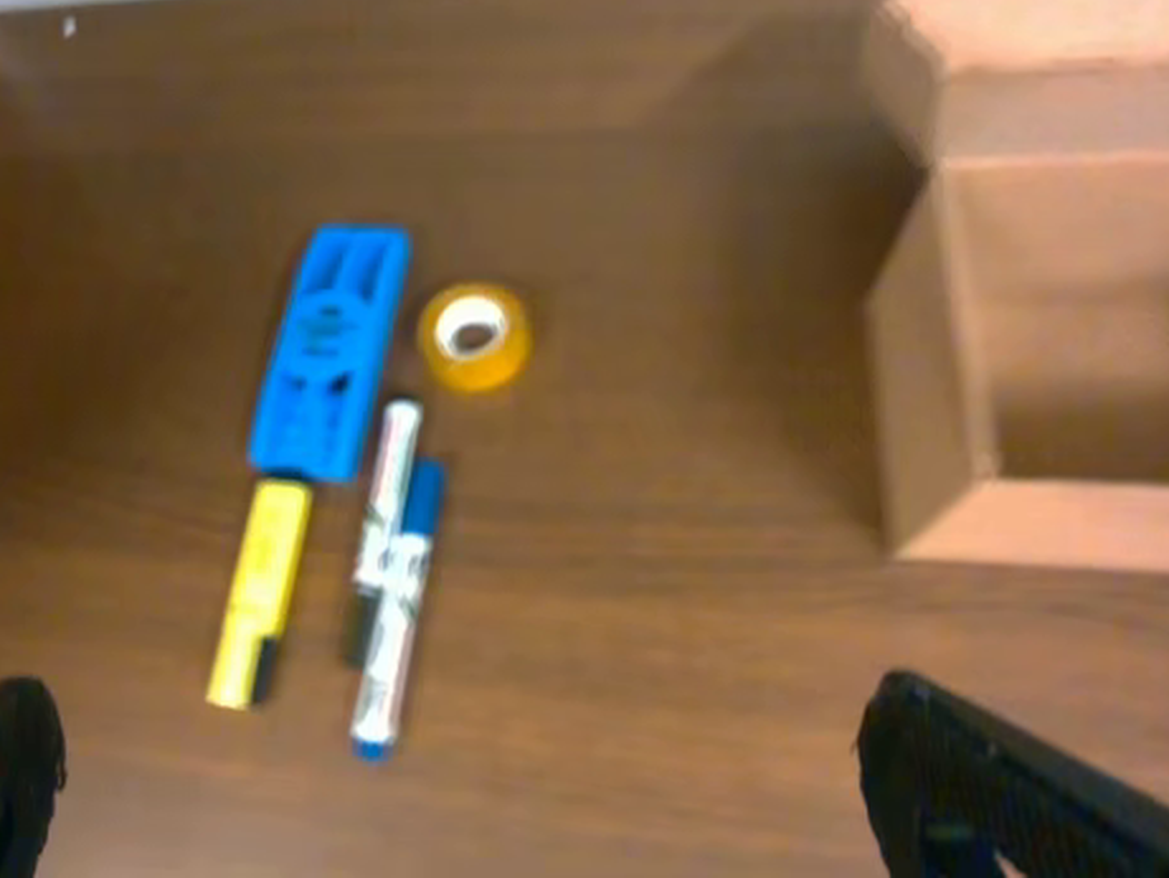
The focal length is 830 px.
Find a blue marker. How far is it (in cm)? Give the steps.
Pixel: (376, 721)
Edge pixels: (368, 759), (428, 461)
Apparent size = √((428 − 368)² + (759 − 461)²) = 304 px
Actual size ≈ 14.1 cm
Depth = focal length × actual size / apparent size = 830 × 14.1 / 304 = 38.5 cm
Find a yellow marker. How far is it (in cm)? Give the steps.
Pixel: (275, 531)
Edge pixels: (234, 709), (285, 484)
Apparent size = √((285 − 234)² + (709 − 484)²) = 231 px
Actual size ≈ 11.0 cm
Depth = focal length × actual size / apparent size = 830 × 11.0 / 231 = 39.5 cm
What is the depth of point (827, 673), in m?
0.350
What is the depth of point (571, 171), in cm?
48.4
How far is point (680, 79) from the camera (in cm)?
49.6
